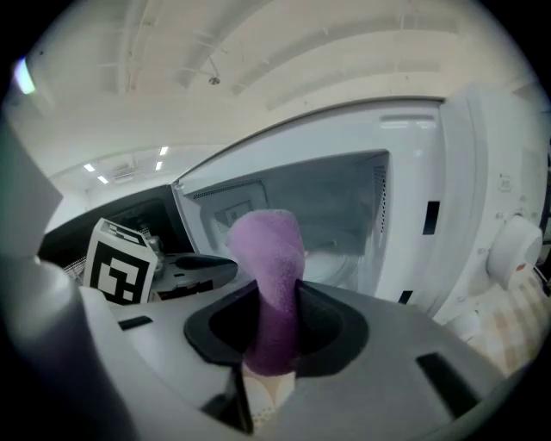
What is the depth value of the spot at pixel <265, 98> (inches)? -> 131.3 inches
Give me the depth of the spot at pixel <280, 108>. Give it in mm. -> 3921 millimetres
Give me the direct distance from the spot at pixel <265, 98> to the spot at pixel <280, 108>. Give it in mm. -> 775 millimetres
